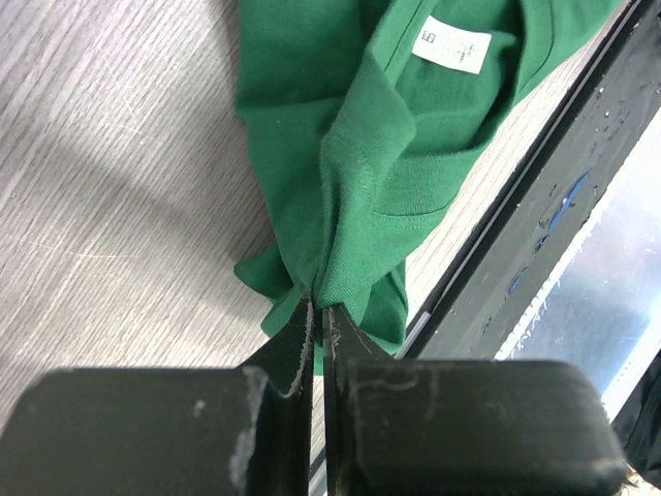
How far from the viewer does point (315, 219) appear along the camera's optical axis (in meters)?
0.19

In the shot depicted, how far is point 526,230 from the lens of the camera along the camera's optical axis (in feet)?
1.20

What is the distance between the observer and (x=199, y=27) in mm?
178

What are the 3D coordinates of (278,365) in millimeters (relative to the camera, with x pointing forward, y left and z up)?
(82, 11, -23)

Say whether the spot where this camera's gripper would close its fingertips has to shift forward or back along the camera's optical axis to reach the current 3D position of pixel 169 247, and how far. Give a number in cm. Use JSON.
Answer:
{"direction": "forward", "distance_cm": 5.4}

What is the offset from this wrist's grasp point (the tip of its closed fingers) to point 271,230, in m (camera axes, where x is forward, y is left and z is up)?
(0.081, 0.031, 0.029)

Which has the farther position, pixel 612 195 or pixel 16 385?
pixel 612 195

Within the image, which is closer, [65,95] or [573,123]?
[65,95]

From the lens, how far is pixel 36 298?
18.0 cm

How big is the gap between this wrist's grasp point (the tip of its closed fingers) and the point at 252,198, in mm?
92

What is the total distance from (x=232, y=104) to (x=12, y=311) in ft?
0.45

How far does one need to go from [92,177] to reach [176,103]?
0.05 m

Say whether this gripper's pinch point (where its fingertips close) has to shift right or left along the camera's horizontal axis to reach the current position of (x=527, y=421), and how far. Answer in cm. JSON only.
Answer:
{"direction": "right", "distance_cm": 1.9}

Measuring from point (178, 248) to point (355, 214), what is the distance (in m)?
0.10

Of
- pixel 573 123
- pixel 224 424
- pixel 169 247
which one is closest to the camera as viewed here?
pixel 224 424

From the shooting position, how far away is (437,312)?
0.35 metres

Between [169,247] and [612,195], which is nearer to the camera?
[169,247]

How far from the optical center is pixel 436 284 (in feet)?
1.09

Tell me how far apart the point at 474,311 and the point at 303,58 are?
26.4 cm

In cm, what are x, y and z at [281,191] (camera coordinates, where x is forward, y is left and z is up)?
(20.1, 2.5, 2.9)

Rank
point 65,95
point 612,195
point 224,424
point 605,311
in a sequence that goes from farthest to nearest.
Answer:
point 605,311, point 612,195, point 65,95, point 224,424

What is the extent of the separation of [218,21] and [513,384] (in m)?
0.20

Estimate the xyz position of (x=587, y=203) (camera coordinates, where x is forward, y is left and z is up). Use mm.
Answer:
(400, -255, 47)

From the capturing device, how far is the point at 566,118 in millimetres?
350

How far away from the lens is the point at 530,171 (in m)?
0.35

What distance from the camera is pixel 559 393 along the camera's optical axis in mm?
34
